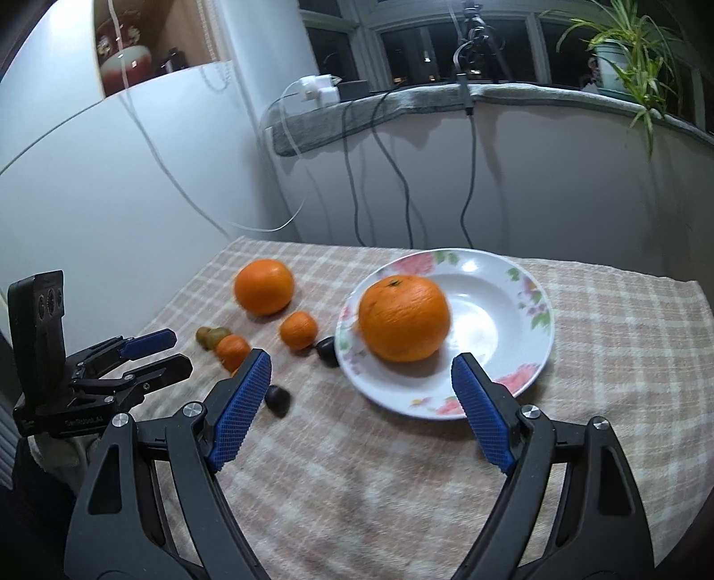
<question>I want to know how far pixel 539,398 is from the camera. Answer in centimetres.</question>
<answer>Roughly 15.8 centimetres</answer>
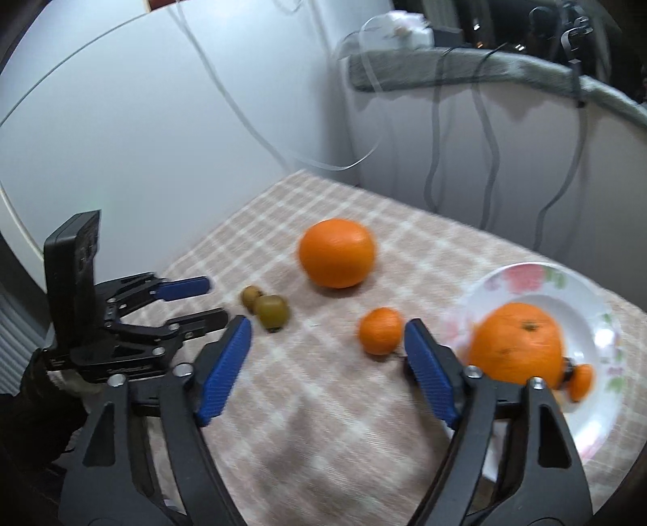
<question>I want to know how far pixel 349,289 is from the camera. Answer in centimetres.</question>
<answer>Roughly 24.0 centimetres</answer>
